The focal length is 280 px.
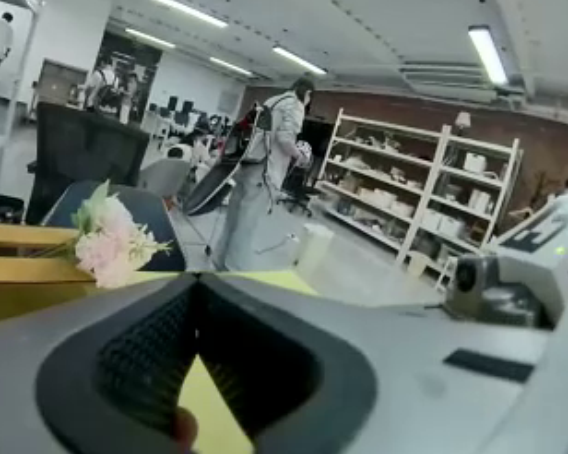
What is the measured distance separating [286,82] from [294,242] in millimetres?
3295

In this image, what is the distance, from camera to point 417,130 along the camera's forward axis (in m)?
4.22

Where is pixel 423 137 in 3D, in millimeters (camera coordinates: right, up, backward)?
(2253, 1260, -4309)

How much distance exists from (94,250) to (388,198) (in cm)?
470.5

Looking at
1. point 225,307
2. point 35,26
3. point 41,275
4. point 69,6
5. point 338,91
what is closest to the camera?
point 225,307

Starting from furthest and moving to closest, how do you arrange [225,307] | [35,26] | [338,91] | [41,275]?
[338,91] → [35,26] → [41,275] → [225,307]

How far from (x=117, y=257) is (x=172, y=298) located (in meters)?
0.24

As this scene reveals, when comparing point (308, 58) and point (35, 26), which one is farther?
point (308, 58)

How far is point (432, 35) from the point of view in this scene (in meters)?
2.97

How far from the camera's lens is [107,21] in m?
3.32

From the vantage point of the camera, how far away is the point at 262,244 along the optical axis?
10.120ft

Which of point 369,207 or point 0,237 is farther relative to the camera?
point 369,207

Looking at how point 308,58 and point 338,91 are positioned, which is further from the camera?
point 338,91

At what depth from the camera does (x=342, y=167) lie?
16.879 feet

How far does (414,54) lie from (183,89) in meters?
3.86

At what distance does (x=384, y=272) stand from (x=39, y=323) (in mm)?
3976

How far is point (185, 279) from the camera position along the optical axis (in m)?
0.11

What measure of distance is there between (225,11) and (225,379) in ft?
16.04

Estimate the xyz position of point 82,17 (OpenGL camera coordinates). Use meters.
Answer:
(-3.365, 3.527, -2.977)

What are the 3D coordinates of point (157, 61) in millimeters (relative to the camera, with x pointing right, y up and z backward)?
(-2113, 2851, -3899)

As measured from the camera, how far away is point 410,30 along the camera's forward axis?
9.824ft

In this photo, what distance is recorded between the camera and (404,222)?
179.09 inches

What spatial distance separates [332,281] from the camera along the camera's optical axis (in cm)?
302.6
